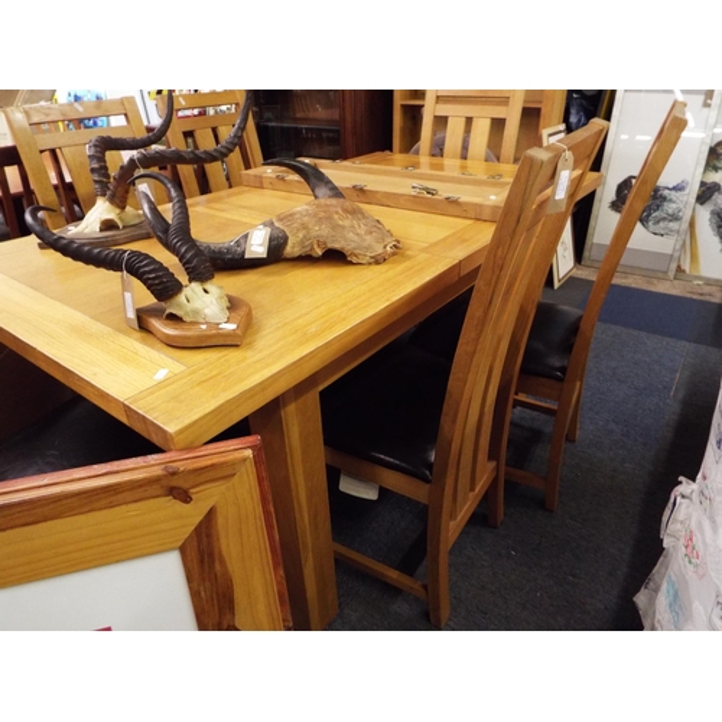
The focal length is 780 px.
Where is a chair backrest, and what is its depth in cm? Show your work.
Pixel: (498, 318)
Endpoints: (441, 517), (571, 136)
Size in the image = sqrt((571 - 441)**2 + (517 - 136)**2) = 403 px
Real size ~ 87.6 cm
Depth = focal length * real size / size in the image = 780 * 87.6 / 403 = 169.5 cm
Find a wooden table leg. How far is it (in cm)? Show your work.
Pixel: (299, 503)
Endpoints: (288, 393), (316, 627)
Size in the image = sqrt((316 - 288)**2 + (627 - 393)**2) = 236 px
Real size ~ 53.0 cm
Depth = focal length * real size / size in the image = 780 * 53.0 / 236 = 175.2 cm
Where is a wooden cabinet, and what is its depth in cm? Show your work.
Pixel: (527, 133)
Endpoints: (394, 122), (563, 114)
Size in the image = sqrt((563 - 394)**2 + (122 - 114)**2) = 169 px
Real size ~ 91.1 cm
Depth = focal length * real size / size in the image = 780 * 91.1 / 169 = 420.5 cm
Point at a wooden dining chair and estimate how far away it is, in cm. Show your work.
Pixel: (442, 397)
Endpoints: (373, 571), (602, 124)
Size in the image = sqrt((602 - 373)**2 + (571 - 124)**2) = 502 px
Real size ~ 120.3 cm
Depth = focal length * real size / size in the image = 780 * 120.3 / 502 = 186.9 cm
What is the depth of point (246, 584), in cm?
128.4
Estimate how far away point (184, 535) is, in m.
1.20
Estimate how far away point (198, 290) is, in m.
1.56
